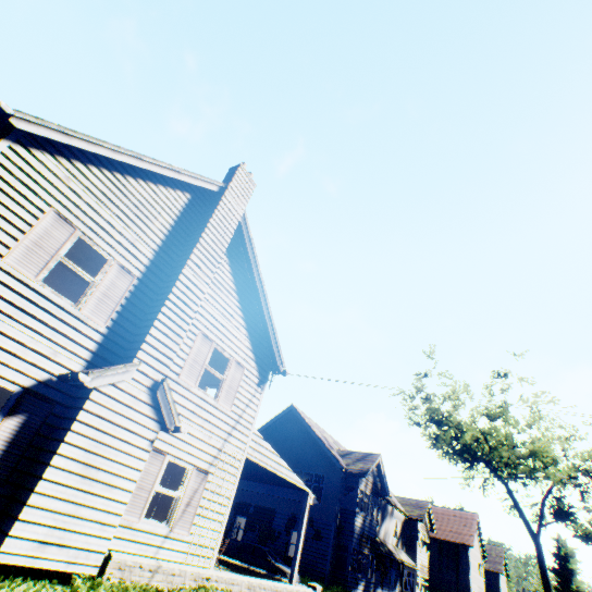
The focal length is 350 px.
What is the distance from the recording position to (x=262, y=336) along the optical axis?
13393mm

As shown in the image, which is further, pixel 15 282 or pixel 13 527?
pixel 15 282

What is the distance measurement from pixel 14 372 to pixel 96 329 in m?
1.80

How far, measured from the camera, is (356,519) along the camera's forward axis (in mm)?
22899

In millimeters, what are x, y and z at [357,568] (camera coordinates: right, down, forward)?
(4254, 19151, 24171)

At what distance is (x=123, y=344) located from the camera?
8.52 m

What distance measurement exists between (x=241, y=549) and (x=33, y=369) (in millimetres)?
18983

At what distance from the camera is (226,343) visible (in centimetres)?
1166

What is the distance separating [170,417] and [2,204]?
19.2 feet

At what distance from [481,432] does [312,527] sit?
48.8 feet

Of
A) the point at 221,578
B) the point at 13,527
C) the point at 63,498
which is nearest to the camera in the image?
the point at 13,527

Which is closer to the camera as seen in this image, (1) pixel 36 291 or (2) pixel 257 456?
(1) pixel 36 291

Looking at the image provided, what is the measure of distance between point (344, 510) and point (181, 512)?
17.8 m

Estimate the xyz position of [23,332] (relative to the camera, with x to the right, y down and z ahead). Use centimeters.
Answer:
(-549, 74, 676)

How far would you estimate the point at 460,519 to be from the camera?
1783 inches

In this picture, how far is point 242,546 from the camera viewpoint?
2015 cm

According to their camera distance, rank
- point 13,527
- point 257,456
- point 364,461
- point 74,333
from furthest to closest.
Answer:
point 364,461
point 257,456
point 74,333
point 13,527

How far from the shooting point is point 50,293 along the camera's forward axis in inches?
287

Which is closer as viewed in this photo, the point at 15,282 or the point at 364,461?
the point at 15,282

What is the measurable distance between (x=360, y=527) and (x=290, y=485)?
12353 mm

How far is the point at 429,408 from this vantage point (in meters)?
33.9

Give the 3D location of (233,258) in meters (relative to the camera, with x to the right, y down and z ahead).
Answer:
(-2.30, -1.35, 12.60)

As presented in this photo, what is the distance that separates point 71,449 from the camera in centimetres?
664
